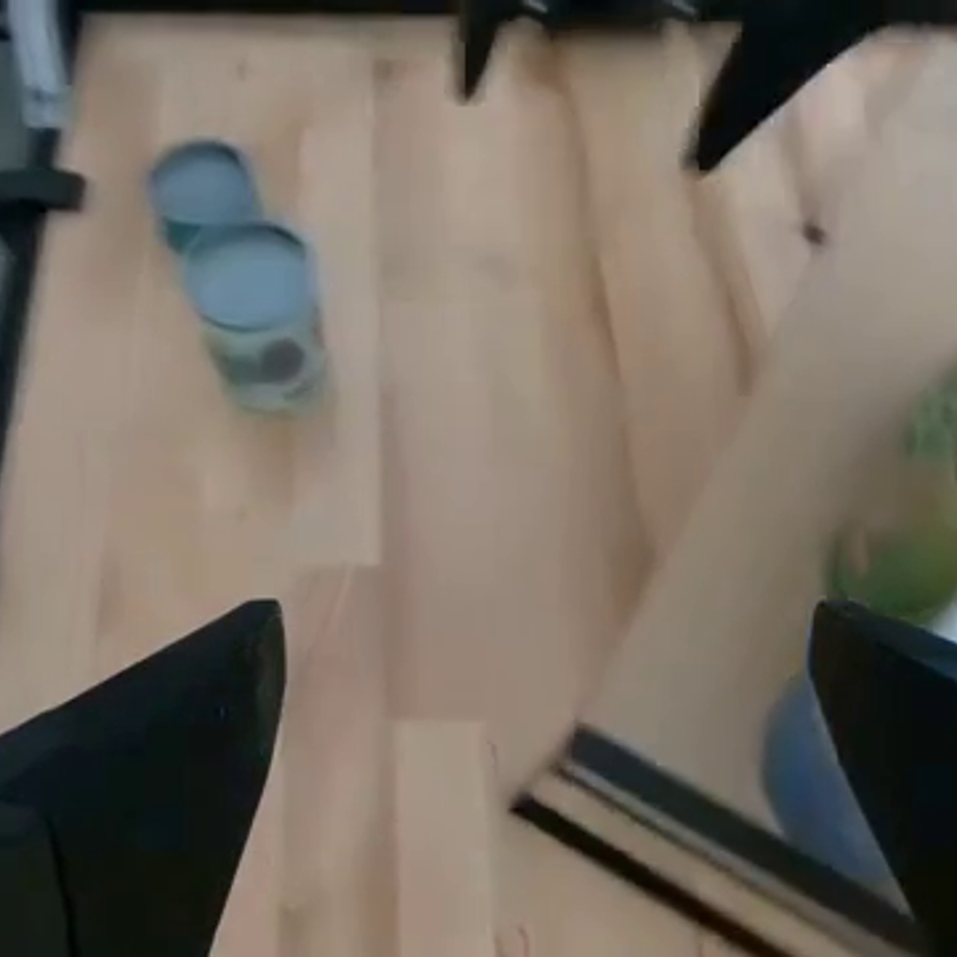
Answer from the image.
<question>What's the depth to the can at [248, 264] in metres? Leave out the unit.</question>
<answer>0.42</answer>
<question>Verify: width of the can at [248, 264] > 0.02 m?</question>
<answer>yes</answer>
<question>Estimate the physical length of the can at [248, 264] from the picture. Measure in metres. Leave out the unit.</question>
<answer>0.10</answer>
